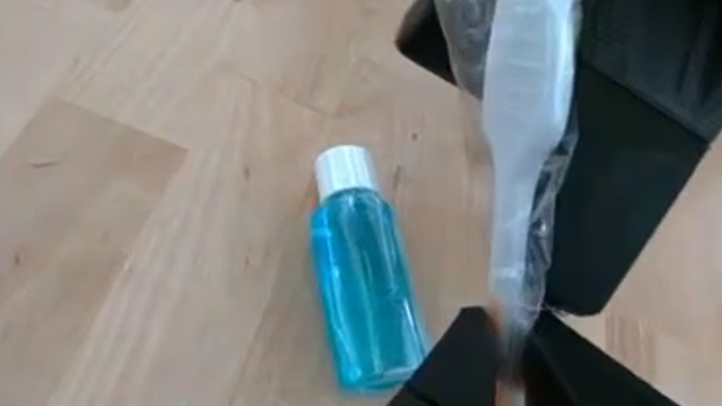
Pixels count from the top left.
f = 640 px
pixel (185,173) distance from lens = 23.7 centimeters
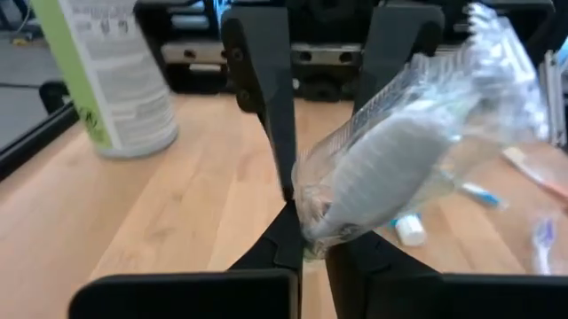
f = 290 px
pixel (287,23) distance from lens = 11.6 centimeters
